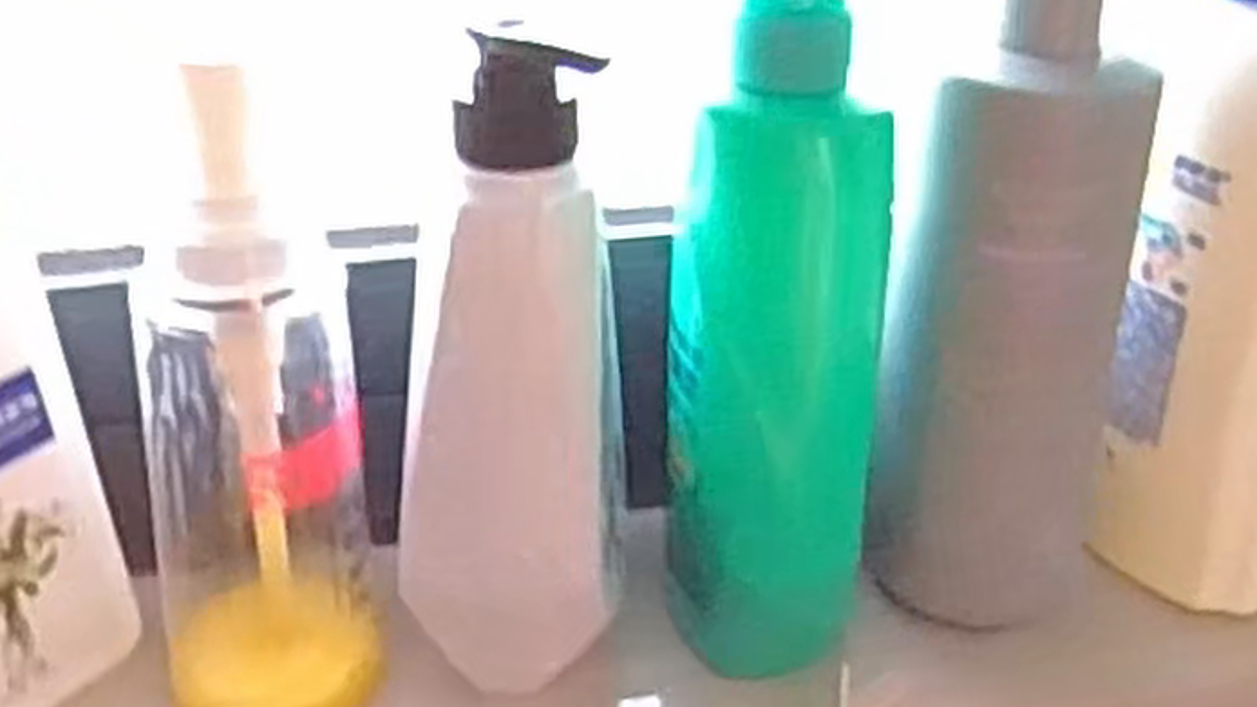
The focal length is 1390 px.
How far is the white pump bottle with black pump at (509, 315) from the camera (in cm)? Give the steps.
Edges: (513, 20), (509, 693)
Physical span ≈ 19.3 cm
Span in the image = √((513 − 509)² + (693 − 20)²) = 673 px
Depth = focal length × physical span / span in the image = 1390 × 19.3 / 673 = 39.9 cm
